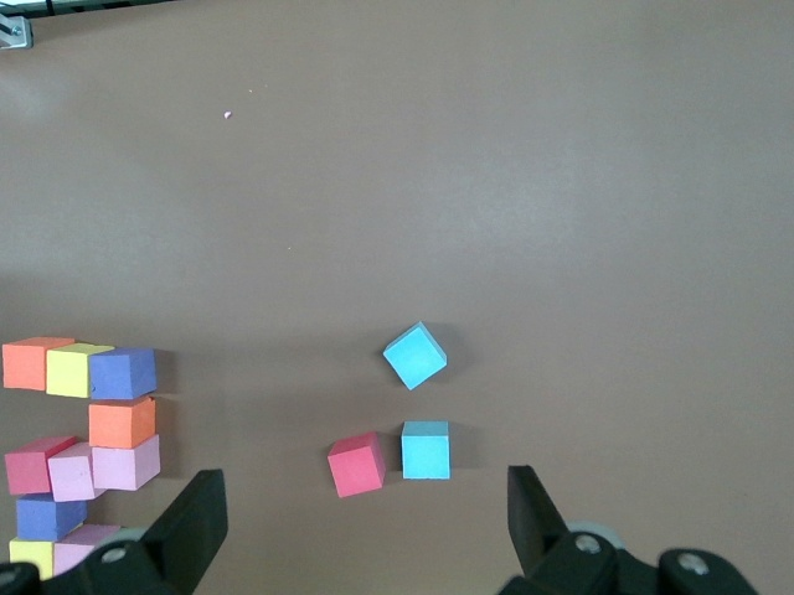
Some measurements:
Prompt: Find the true width of the light blue cube at column 414, row 353. No need to be exact.
Response: 64 millimetres

Prompt: Please give distance of the light blue cube at column 414, row 353 from the purple block at column 119, row 467. No need to be exact.
Response: 443 millimetres

